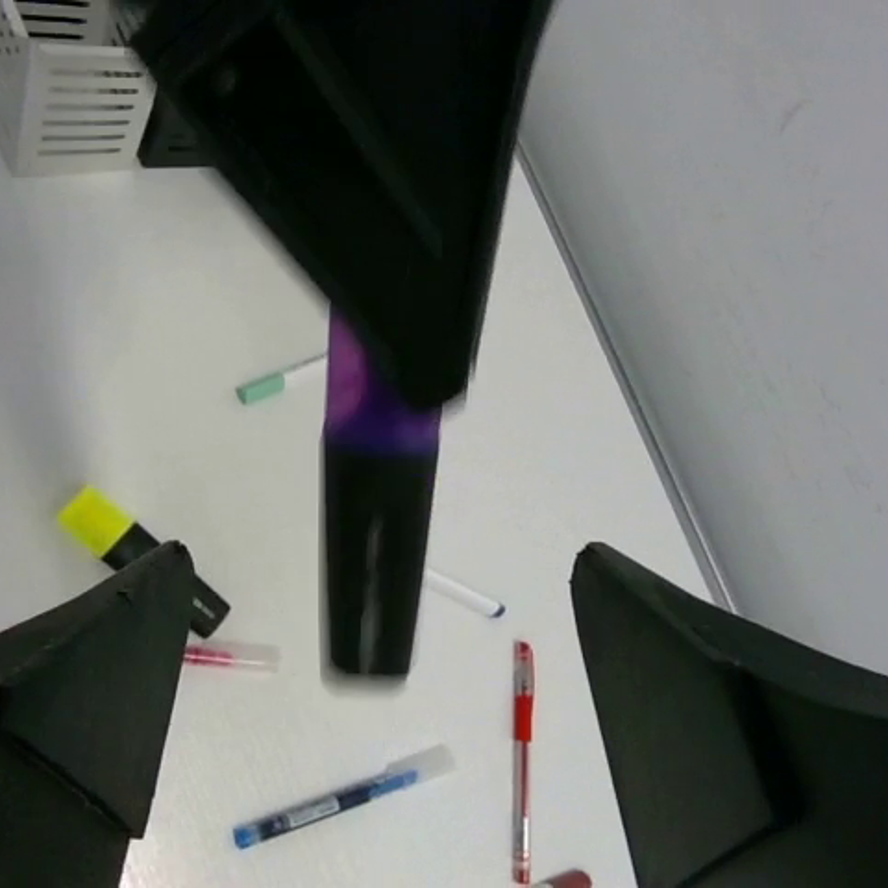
> Horizontally in the frame, is the hand to the right or left of the red pen at (524,661)?
left
> Hey, is the blue pen at (430,763) more than 6.9 inches away from the gripper's fingertips if you measure in a straight line?
yes
